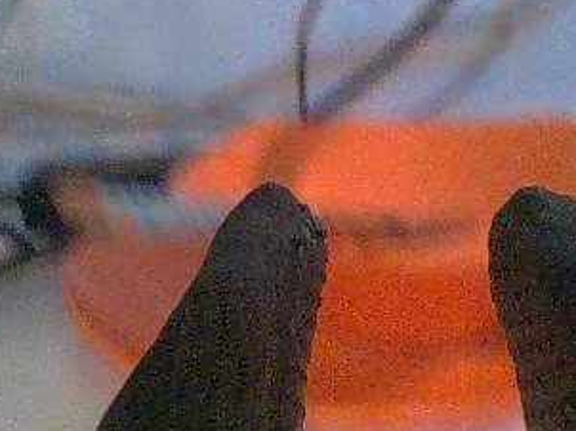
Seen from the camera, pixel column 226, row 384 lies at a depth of 2.7in.
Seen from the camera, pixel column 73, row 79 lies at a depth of 18.2in.
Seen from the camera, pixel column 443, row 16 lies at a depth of 17.2in.
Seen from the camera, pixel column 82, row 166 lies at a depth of 17.1in.
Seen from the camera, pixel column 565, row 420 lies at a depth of 2.9in.
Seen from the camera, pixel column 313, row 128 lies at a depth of 14.6in.
